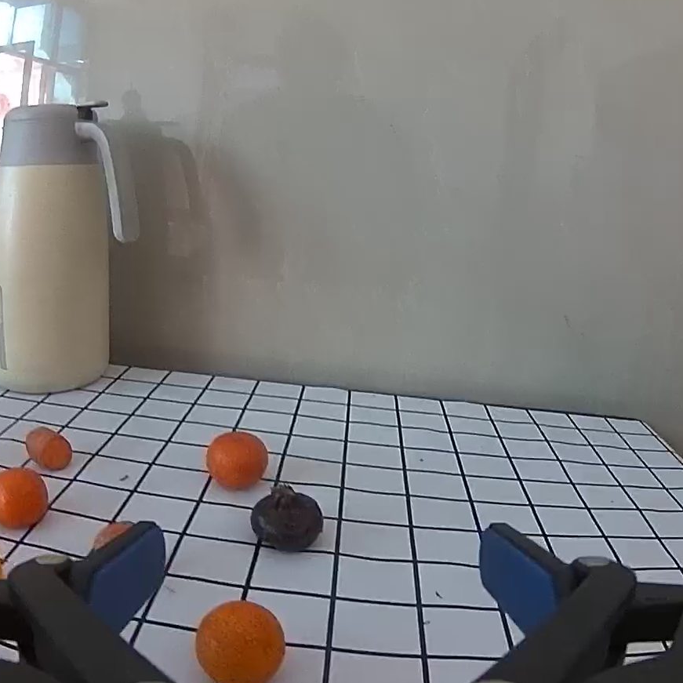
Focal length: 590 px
Question: If a robot sorting these two by position mixed up its rule and ordered them right-to-left instead of left-to-right, which comes first, the dark wrinkled fruit @ (285, 519) or the grey lid @ (41, 133)?
Answer: The dark wrinkled fruit

Question: Would a robot that believes the grey lid @ (41, 133) is further left than the orange fruit @ (241, 647) in this view be mistaken?
Answer: No

Question: If the camera faces along -z, as in OpenGL, which would have the larger z coordinate, the orange fruit @ (241, 647) or the dark wrinkled fruit @ (285, 519)?
Answer: The orange fruit

Question: If the camera's far clipping plane were pulled steadily inward, which of the grey lid @ (41, 133) or the orange fruit @ (241, 647) would get clipped first?
Answer: The grey lid

